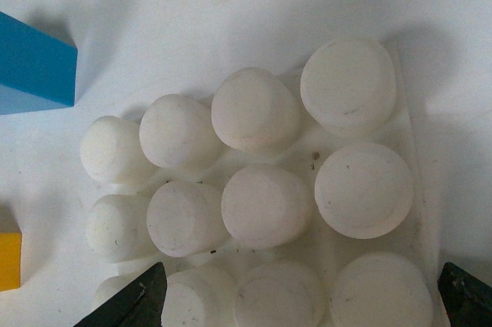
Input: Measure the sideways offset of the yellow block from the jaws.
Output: left by 6.2 inches
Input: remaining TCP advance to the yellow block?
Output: 3.0 inches
